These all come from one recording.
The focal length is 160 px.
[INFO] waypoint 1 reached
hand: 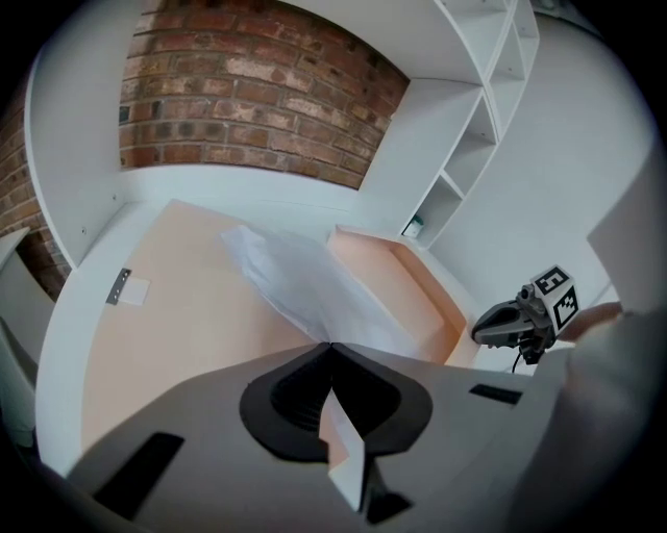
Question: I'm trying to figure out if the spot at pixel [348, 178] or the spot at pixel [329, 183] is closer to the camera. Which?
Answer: the spot at pixel [329, 183]

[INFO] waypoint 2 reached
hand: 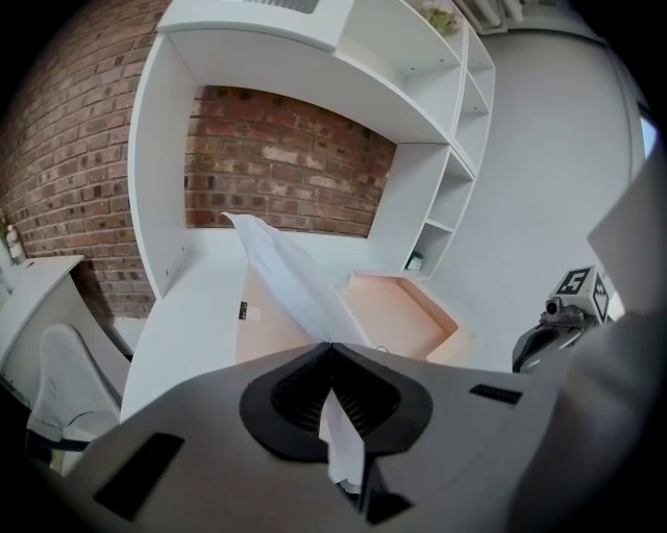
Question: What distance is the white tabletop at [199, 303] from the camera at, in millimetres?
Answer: 274 millimetres

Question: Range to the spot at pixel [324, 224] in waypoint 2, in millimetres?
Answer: 661 millimetres

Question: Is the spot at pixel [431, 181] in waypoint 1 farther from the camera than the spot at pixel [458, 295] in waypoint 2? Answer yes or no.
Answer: no

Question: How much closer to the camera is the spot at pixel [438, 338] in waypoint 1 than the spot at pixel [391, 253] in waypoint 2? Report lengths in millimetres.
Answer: 332 millimetres

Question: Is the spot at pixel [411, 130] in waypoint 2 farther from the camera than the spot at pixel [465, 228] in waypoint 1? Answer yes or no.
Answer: no

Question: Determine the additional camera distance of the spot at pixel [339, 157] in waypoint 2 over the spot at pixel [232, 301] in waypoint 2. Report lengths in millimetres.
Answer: 221 millimetres

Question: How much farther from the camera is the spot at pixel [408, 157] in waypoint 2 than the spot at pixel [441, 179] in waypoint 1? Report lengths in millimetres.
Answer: 112 millimetres

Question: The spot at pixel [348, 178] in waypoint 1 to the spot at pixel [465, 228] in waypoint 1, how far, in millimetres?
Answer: 480 millimetres

